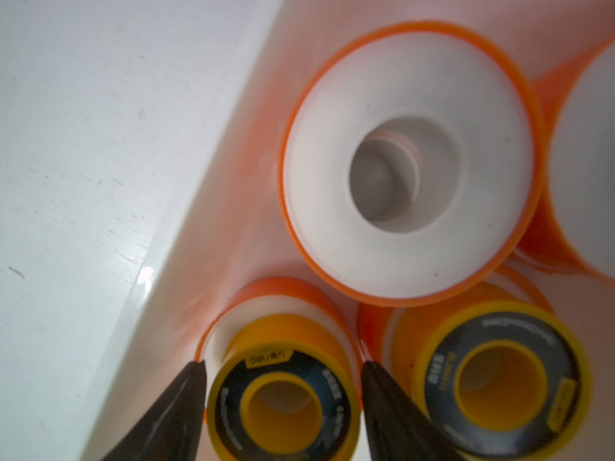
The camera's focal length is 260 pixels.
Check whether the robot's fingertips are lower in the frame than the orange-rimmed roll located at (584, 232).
yes
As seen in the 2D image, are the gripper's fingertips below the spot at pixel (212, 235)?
yes
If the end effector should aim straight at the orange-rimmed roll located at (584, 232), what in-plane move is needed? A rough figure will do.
3 in to the right, 2 in up
